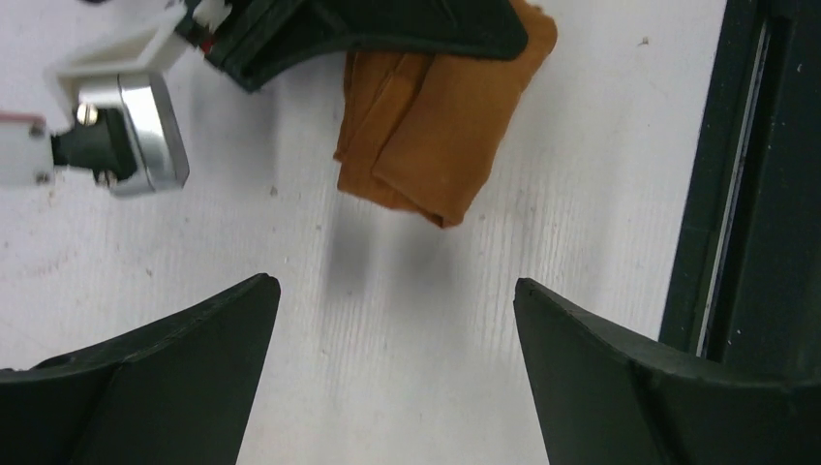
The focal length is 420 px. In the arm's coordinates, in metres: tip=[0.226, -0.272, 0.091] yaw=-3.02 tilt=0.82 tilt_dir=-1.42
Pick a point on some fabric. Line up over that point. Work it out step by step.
Fabric: pixel (432, 104)
Going straight down, the gripper lands at: (405, 258)
Offset right in the image ≈ 0.014 m
Offset up in the image ≈ 0.074 m
Image right, in the arm's axes = (cos(yaw), sin(yaw)) = (cos(-3.02), sin(-3.02)) = (-0.993, -0.121)
Image up, in the arm's axes = (-sin(yaw), cos(yaw)) = (0.121, -0.993)
Move = offset right · image right + offset up · image up = 0.014 · (-0.993, -0.121) + 0.074 · (0.121, -0.993) = (-0.005, -0.075) m
Goal = tip + move = (0.226, -0.272) + (-0.005, -0.075) = (0.221, -0.347) m
Length of the move = √((-0.005)² + (-0.075)²) = 0.075 m
Lined up before moving (within 0.02 m)? 0.075 ≥ 0.02, so no
